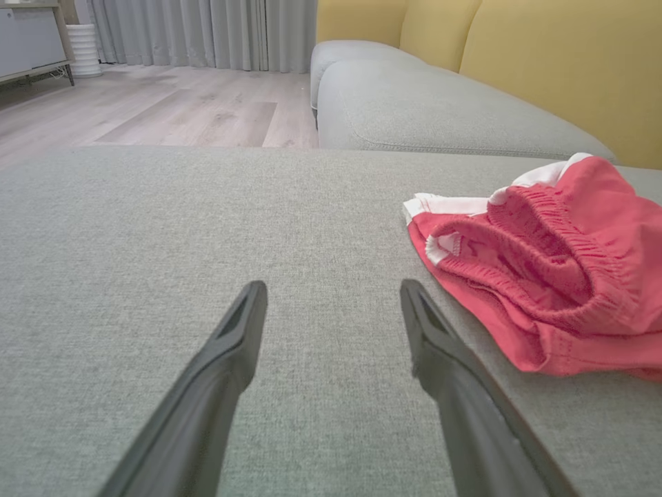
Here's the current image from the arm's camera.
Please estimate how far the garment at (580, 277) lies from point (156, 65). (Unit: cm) 398.8 cm
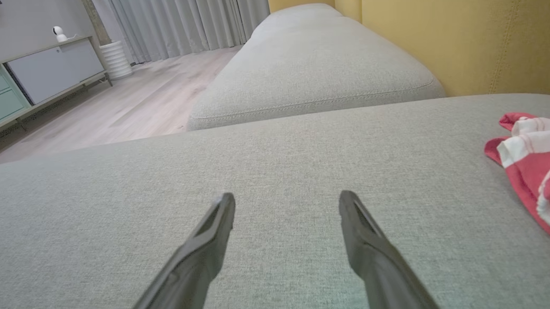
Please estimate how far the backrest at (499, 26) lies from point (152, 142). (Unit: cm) 57.2 cm
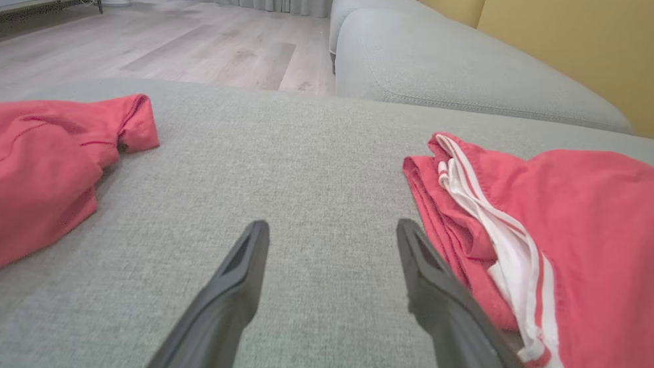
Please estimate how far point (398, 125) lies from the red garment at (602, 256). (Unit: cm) 20.4 cm
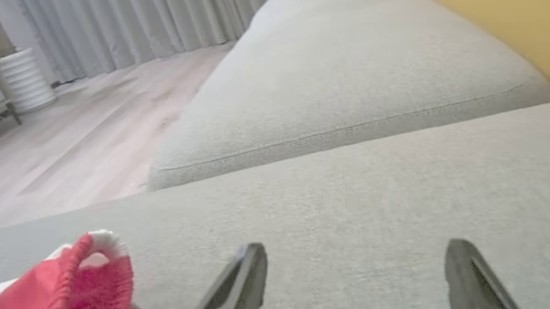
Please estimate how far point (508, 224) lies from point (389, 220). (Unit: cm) 6.7 cm
